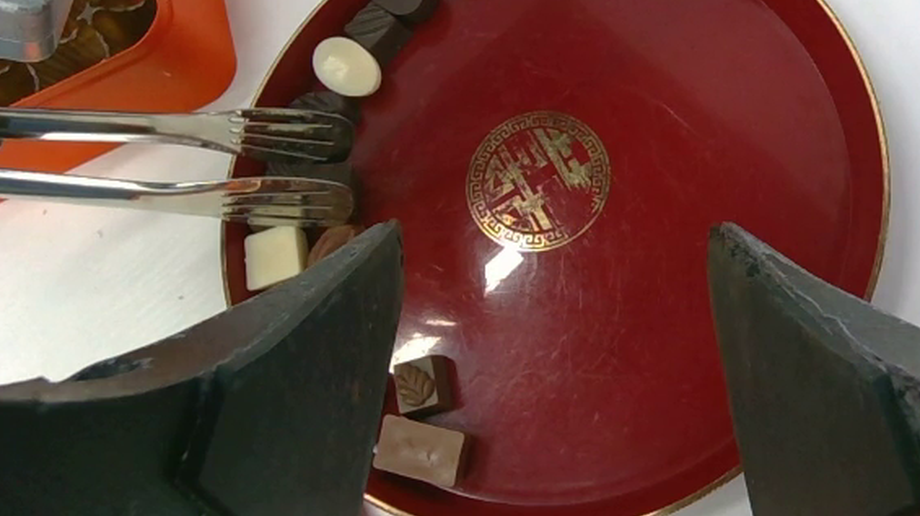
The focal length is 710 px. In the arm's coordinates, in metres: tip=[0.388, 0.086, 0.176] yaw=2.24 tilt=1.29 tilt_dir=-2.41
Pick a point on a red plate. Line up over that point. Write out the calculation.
Red plate: at (622, 101)
Where the gripper would land: (627, 340)
Gap right in the image ≈ 0.002 m
Gap up in the image ≈ 0.112 m
Image right, in the arm's axes = (cos(yaw), sin(yaw)) = (cos(2.24), sin(2.24)) = (-0.620, 0.784)
Image up, in the arm's axes = (-sin(yaw), cos(yaw)) = (-0.784, -0.620)
Move = gap right × image right + gap up × image up = 0.002 × (-0.620, 0.784) + 0.112 × (-0.784, -0.620) = (-0.089, -0.068) m
Goal = tip + move = (0.388, 0.086) + (-0.089, -0.068) = (0.299, 0.018) m
Distance to move = √((-0.089)² + (-0.068)²) = 0.112 m
Lined up to begin with (within 0.02 m)? 0.112 ≥ 0.02, so no
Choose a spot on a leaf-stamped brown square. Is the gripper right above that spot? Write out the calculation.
Leaf-stamped brown square: at (422, 375)
Where the gripper would land: (627, 340)
Gap right in the image ≈ -0.085 m
Gap up in the image ≈ -0.014 m
Image right, in the arm's axes = (cos(yaw), sin(yaw)) = (cos(2.24), sin(2.24)) = (-0.620, 0.784)
Image up, in the arm's axes = (-sin(yaw), cos(yaw)) = (-0.784, -0.620)
Move = gap right × image right + gap up × image up = -0.085 × (-0.620, 0.784) + (-0.014) × (-0.784, -0.620) = (0.064, -0.058) m
Goal = tip + move = (0.388, 0.086) + (0.064, -0.058) = (0.452, 0.028) m
Distance to move = √(0.064² + (-0.058)²) = 0.086 m
Lined up (within 0.02 m)? 0.086 ≥ 0.02, so no
